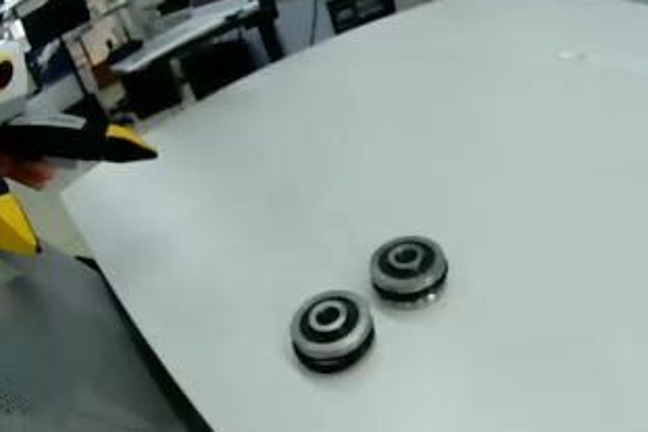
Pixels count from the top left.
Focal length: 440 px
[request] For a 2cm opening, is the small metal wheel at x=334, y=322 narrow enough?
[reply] no
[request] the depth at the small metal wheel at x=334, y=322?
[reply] 21.9cm
